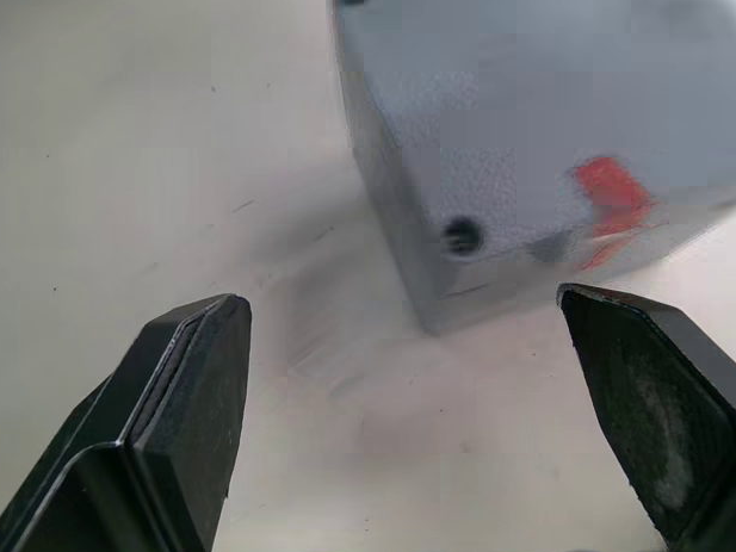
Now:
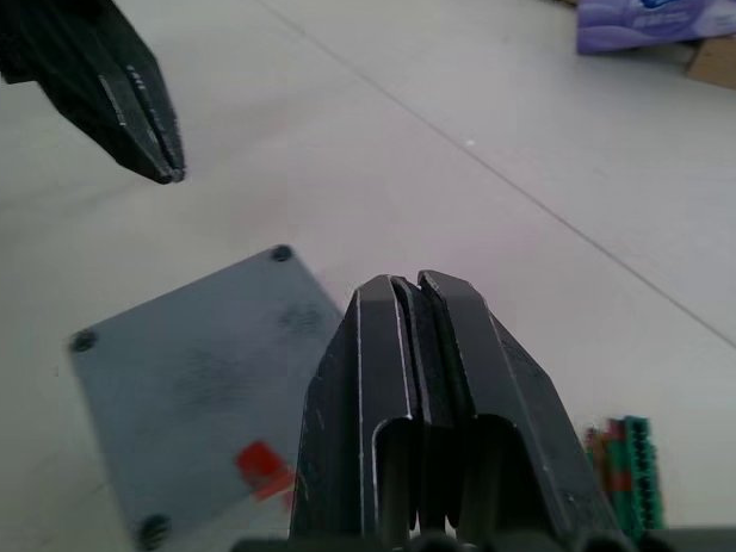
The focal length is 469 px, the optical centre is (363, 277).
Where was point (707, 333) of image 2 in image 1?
out of view
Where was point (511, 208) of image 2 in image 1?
out of view
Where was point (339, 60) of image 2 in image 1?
out of view
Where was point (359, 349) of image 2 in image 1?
on the gripper
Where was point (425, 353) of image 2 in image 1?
on the gripper
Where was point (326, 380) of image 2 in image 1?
on the gripper
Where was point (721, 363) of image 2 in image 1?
out of view
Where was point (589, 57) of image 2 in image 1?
out of view
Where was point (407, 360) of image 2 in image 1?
on the gripper
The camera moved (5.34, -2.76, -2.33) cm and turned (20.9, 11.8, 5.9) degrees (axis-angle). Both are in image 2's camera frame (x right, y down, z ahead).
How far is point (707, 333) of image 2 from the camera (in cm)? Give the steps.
Match in image 1: out of view, so can't triangulate
Estimated depth ≈ 21.5 cm
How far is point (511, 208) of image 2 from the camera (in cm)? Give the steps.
Match in image 1: out of view, so can't triangulate
Estimated depth ≈ 27.1 cm
